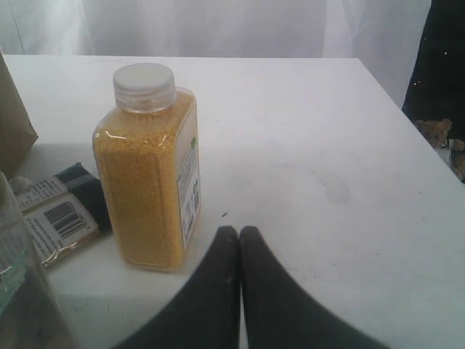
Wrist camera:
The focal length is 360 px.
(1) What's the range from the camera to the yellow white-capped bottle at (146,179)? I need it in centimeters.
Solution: 24 cm.
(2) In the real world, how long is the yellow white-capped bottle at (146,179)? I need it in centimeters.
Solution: 17 cm.
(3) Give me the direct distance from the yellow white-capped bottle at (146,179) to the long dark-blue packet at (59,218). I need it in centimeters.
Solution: 13 cm.
